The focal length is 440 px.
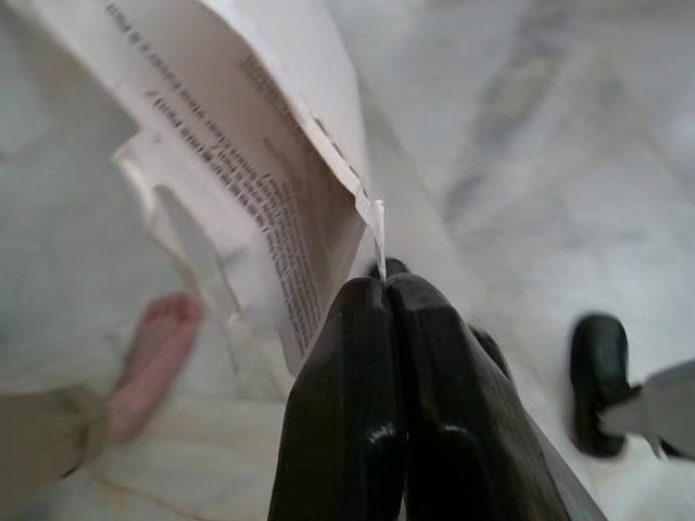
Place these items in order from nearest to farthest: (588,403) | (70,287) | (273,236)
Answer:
(273,236)
(588,403)
(70,287)

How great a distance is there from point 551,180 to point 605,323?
0.693ft

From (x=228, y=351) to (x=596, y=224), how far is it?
0.56 meters

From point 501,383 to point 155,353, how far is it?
66.5cm

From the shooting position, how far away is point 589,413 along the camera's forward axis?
582mm

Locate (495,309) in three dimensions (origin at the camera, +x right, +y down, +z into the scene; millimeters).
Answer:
(200, 70, 617)

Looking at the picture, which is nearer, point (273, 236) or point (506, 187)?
point (273, 236)

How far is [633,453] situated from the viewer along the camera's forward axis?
619mm

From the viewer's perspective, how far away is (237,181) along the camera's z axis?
10.2cm

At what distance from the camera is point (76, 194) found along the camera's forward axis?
87.1 centimetres

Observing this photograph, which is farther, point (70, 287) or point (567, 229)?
point (70, 287)

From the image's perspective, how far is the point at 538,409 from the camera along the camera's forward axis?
60.5 cm

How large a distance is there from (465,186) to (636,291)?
278mm

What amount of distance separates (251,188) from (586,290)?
2.038 feet

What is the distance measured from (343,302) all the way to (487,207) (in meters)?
0.58

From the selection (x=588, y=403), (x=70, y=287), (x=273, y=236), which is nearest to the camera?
(x=273, y=236)

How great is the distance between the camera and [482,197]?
626 millimetres

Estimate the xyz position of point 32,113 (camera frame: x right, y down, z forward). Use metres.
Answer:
(-0.661, -0.303, 0.901)

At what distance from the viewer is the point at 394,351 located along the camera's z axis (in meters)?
0.07

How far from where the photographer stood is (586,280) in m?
0.61

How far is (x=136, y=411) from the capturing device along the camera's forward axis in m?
0.61

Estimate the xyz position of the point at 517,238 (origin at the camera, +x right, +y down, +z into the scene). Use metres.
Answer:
(0.232, -0.031, 0.621)
